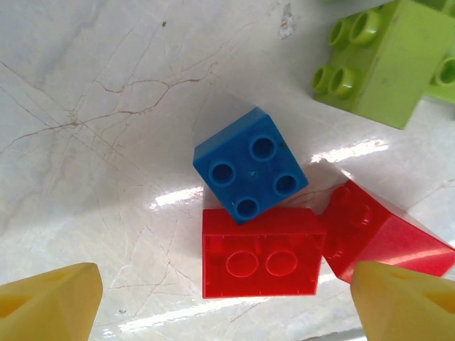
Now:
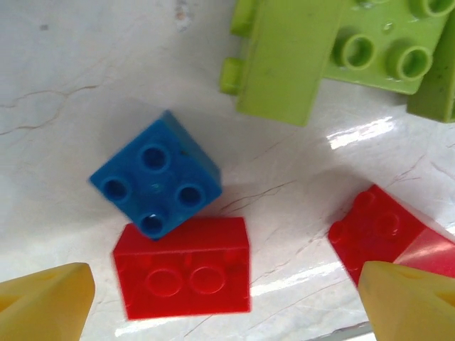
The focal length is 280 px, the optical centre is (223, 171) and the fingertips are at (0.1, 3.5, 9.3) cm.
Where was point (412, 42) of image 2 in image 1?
out of view
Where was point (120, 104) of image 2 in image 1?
[217, 98]
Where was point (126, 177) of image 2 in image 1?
[233, 163]
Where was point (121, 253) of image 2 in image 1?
[209, 234]
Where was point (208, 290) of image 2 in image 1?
[280, 272]
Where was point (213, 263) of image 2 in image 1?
[289, 247]
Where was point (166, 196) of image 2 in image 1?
[262, 183]
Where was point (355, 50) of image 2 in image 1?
[442, 69]
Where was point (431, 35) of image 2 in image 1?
out of view
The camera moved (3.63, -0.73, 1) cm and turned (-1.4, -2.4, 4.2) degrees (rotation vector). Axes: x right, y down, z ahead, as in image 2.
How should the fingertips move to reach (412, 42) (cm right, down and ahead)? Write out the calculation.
Same point in image 1: out of view, so can't triangulate
Depth ≈ 7.5 cm
Right of the camera = (x - centre x) * depth / focal length = (412 - 223) * 7.5 / 280 = 5.1 cm
Down from the camera = (y - centre y) * depth / focal length = (42 - 171) * 7.5 / 280 = -3.5 cm
From the fingertips = (right, down, depth) - fingertips = (5.1, -3.5, 7.5) - (0.1, 3.5, 9.3) = (5.0, -7.0, -1.8) cm
Is that point where the fingertips would close? no
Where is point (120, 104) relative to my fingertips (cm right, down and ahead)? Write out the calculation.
Same point in image 1: (217, 98)
Lens distortion: small
Corrected for the turn = (217, 98) rotated by (1.4, 2.4, -4.2) degrees = (223, 91)
Parallax in x = 223 - 120 = 103 px
Pixels from centre = 223 - 223 = 0 px
Depth = (focal length * move right - pixels from centre * move ahead) / parallax = (280 * 3.63 - 0 * 1) / 103 = (1016.4 - 0) / 103 = 1016.4 / 103 = 9.9 cm
Right of the camera = (x - centre x) * depth / focal length = (120 - 223) * 9.9 / 280 = -3.6 cm
Down from the camera = (y - centre y) * depth / focal length = (104 - 171) * 9.9 / 280 = -2.4 cm
From the fingertips = (right, down, depth) - fingertips = (-3.6, -2.4, 9.9) - (0.1, 3.5, 9.3) = (-3.7, -5.9, 0.6) cm
Is that point where the fingertips would close? no
